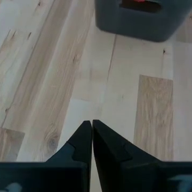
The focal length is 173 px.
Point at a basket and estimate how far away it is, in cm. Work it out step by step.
Location: (137, 27)
Opposite edges: (95, 21), (183, 21)
Size in the image = 183 − 95 = 88 px
True size ≈ 12.1 cm
Depth = focal length × true size ÷ size in the image = 173 × 12.1 ÷ 88 = 23.8 cm
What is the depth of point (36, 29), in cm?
29.0
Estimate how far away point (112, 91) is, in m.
0.23
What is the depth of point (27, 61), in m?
0.26
